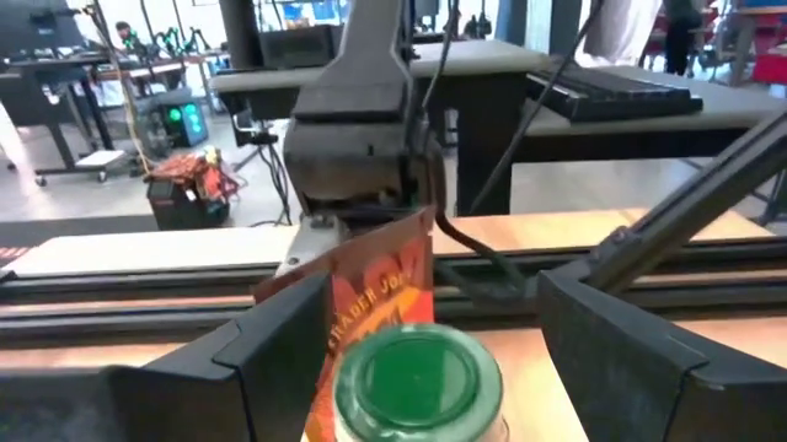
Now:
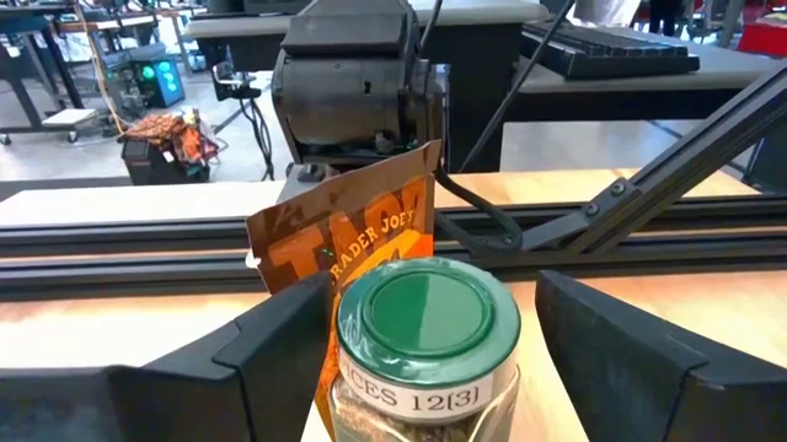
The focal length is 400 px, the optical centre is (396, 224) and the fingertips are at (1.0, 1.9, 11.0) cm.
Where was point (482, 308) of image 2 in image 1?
[467, 376]
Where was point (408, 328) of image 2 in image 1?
[400, 398]
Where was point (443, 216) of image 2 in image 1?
[445, 264]
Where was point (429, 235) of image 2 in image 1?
[429, 291]
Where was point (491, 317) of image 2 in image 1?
[475, 384]
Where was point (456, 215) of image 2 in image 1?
[459, 261]
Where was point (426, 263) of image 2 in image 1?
[419, 330]
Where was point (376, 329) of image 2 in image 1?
[370, 398]
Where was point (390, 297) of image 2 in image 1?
[384, 365]
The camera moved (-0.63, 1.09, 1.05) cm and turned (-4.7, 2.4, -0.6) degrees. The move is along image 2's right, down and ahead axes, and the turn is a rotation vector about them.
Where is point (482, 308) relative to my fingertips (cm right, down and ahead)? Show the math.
Match in image 1: (467, 376)
Lens distortion: small
Corrected for the turn = (467, 376) rotated by (4.7, -2.4, 0.6) degrees = (447, 339)
Shift in x = 447 - 482 = -35 px
Pixels from centre = 447 - 396 = 51 px
Depth = (focal length · move right - pixels from centre · move ahead) / shift = (400 · (-0.63) - 51 · 1.05) / (-35) = (-252 - 53.55) / (-35) = -305.55 / (-35) = 8.7 cm
Right of the camera = (x - centre x) · depth / focal length = (482 - 396) · 8.7 / 400 = 1.9 cm
Down from the camera = (y - centre y) · depth / focal length = (308 - 224) · 8.7 / 400 = 1.8 cm
Offset = (right, down, depth) - fingertips = (1.9, 1.8, 8.7) - (1.0, 1.9, 11.0) = (0.9, -0.1, -2.3) cm
If I closed now, would that point be between the fingertips? yes
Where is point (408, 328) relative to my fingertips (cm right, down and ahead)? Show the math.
Match in image 1: (400, 398)
Lens distortion: small
Corrected for the turn = (400, 398) rotated by (4.7, -2.4, 0.6) degrees = (382, 360)
Shift in y = 360 - 328 = 32 px
Pixels from centre = 360 - 224 = 136 px
Depth = (focal length · move down - pixels from centre · move ahead) / shift = (400 · 1.09 - 136 · 1.05) / 32 = (436 - 142.8) / 32 = 293.2 / 32 = 9.2 cm
Right of the camera = (x - centre x) · depth / focal length = (408 - 396) · 9.2 / 400 = 0.3 cm
Down from the camera = (y - centre y) · depth / focal length = (328 - 224) · 9.2 / 400 = 2.4 cm
Offset = (right, down, depth) - fingertips = (0.3, 2.4, 9.2) - (1.0, 1.9, 11.0) = (-0.7, 0.5, -1.8) cm
If I closed now, would that point be between the fingertips? yes
